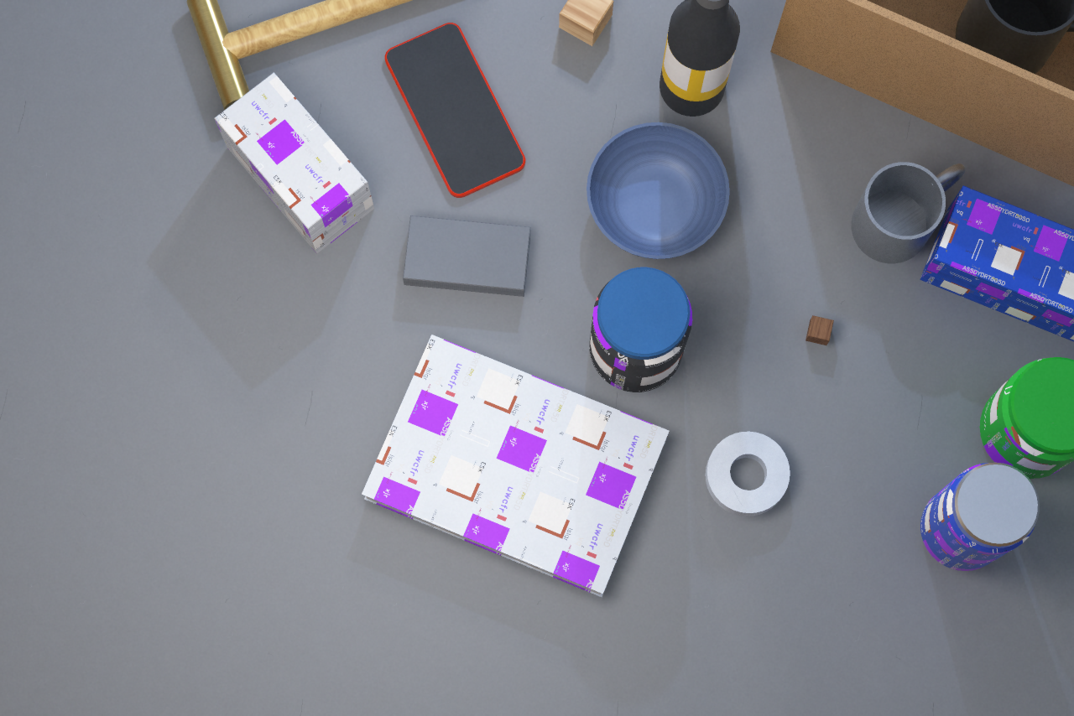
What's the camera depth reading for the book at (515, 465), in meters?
1.78
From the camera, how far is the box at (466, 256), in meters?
1.82
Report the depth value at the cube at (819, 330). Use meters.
1.81
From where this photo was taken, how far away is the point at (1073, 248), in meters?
1.78
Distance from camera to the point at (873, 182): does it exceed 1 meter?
yes
